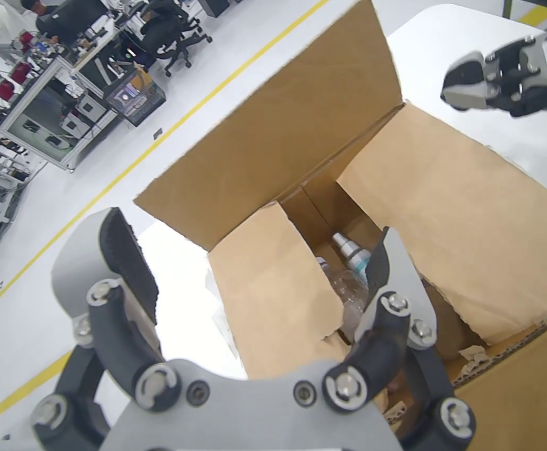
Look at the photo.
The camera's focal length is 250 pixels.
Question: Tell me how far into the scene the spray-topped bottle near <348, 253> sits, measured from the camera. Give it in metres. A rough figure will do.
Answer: 0.39 m

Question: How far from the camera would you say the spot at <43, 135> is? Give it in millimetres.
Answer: 2753 mm

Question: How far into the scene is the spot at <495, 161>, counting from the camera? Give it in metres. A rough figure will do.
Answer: 0.22 m

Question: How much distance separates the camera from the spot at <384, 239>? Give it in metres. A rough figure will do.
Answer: 0.11 m

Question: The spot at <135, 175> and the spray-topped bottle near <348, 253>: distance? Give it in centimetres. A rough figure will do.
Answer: 231 cm

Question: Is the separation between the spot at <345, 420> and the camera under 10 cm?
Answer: yes

